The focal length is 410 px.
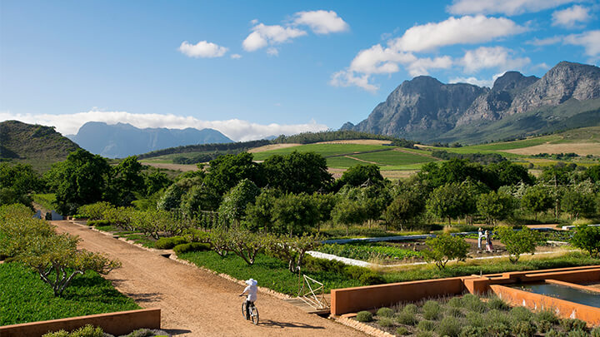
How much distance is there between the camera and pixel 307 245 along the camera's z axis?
1777cm

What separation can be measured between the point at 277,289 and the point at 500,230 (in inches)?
490

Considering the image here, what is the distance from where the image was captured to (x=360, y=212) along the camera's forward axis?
33375 millimetres

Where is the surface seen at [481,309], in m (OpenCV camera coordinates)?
(5.88, 4.57, 13.20)

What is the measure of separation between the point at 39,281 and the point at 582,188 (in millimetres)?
55582

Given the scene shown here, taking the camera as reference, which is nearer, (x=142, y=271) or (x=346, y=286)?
(x=346, y=286)

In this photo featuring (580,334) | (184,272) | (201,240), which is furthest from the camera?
(201,240)

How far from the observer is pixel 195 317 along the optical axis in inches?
515

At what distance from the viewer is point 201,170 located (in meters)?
65.9

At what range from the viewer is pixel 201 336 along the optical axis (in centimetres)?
1134

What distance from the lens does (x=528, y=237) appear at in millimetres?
20078

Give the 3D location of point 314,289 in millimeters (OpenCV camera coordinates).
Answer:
(573, 4783, 15984)

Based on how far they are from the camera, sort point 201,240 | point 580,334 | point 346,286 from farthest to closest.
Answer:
point 201,240 → point 346,286 → point 580,334

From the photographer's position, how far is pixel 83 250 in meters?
15.0

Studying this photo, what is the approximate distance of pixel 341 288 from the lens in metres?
15.1

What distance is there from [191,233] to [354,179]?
4119 cm

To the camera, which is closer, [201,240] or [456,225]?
[201,240]

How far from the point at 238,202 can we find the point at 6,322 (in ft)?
69.3

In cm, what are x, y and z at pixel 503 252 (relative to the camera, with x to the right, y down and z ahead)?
(1246, 515, 2486)

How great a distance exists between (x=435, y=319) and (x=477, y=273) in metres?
6.89

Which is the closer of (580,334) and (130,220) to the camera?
(580,334)

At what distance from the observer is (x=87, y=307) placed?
12852 millimetres

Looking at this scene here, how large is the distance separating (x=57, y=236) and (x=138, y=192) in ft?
163
